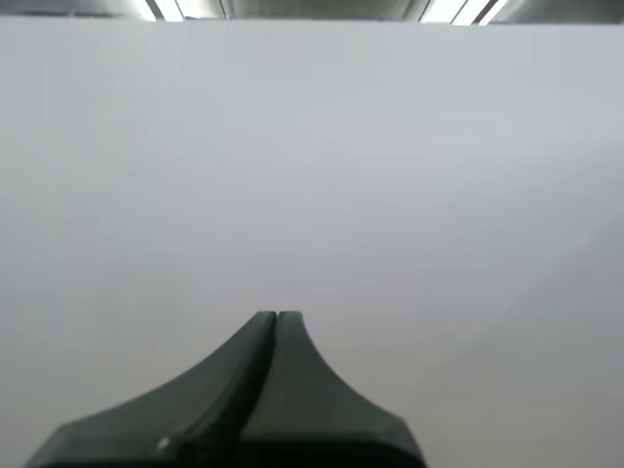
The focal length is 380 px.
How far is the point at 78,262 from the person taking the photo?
54.7 cm

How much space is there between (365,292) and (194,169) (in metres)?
0.313

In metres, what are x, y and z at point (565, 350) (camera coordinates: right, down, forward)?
(0.390, 0.189, 0.594)

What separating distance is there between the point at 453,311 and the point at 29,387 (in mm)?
640

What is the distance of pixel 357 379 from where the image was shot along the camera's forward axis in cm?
57.4

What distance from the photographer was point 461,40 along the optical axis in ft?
1.810

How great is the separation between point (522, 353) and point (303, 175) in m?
0.439

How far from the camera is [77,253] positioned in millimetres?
546

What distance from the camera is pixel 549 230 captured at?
59.6cm

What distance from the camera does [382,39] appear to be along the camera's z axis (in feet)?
1.777

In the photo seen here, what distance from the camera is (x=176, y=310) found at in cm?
56.0

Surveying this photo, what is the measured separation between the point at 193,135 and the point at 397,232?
0.335 metres

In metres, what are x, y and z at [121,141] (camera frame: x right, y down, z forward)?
(-0.282, -0.128, 0.537)

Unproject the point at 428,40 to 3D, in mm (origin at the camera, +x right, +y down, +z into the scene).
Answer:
(159, -278, 547)

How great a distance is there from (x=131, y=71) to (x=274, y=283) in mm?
362

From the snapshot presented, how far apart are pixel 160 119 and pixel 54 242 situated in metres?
0.236

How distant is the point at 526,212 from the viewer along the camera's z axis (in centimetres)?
59.3

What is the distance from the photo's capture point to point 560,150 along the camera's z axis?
0.591 meters
